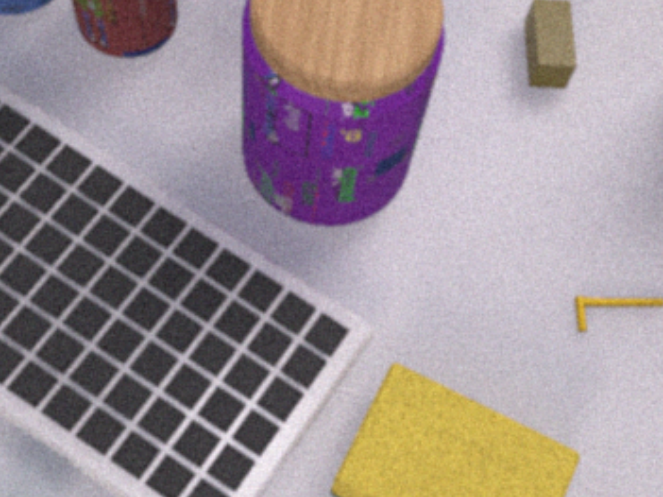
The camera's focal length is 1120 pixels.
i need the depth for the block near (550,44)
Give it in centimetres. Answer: 60 cm from the camera.
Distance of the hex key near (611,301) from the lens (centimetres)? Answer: Roughly 56 cm from the viewpoint.
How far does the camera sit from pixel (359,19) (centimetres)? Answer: That's 46 cm.
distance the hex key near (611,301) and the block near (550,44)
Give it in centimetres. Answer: Close to 14 cm.
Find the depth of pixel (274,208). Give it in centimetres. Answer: Roughly 57 cm.
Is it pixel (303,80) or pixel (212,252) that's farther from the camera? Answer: I'd go with pixel (212,252).
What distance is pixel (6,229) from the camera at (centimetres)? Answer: Close to 54 cm.
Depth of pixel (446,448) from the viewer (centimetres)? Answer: About 50 cm.
